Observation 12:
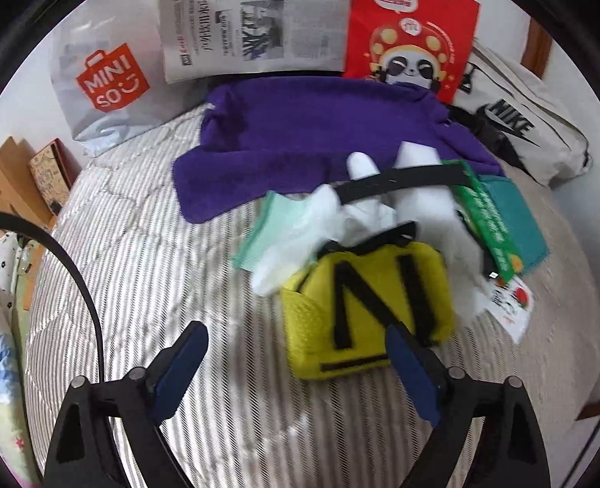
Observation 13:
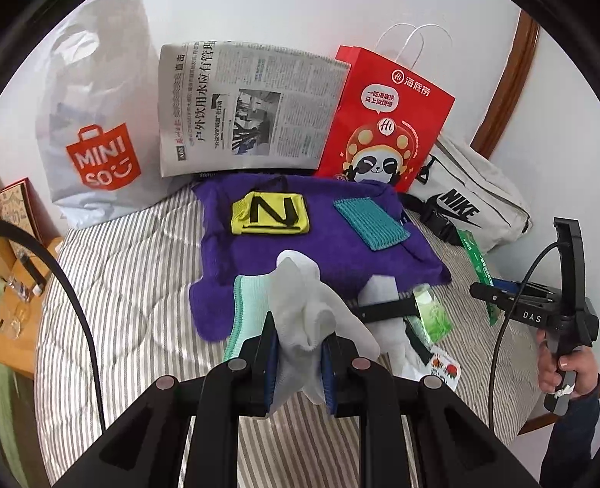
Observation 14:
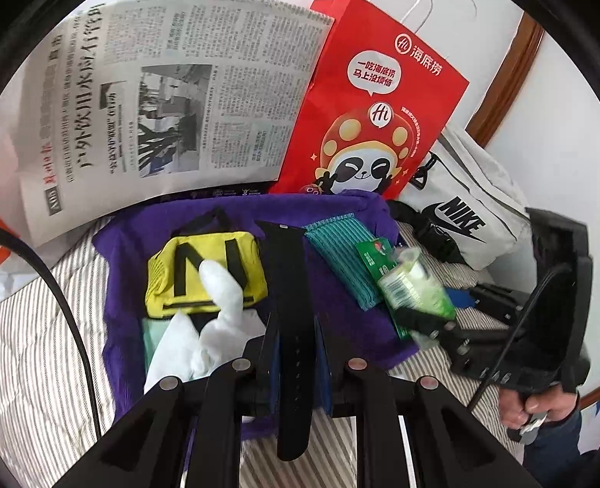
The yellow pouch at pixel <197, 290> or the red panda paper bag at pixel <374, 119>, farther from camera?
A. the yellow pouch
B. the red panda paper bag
B.
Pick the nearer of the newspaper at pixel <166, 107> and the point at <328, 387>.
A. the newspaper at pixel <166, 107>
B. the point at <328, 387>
B.
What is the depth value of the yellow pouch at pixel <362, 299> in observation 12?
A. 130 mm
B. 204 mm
A.
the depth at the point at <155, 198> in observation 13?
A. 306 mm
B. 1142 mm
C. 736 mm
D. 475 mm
A.
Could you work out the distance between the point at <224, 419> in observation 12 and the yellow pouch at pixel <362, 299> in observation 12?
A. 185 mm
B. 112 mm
B.
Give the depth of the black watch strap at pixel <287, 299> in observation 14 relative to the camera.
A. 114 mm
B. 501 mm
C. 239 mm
A.
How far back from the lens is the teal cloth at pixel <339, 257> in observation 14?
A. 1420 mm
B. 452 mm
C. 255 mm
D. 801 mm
C.
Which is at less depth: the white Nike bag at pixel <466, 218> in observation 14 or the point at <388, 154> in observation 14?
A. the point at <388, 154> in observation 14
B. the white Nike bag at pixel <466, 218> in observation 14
A.
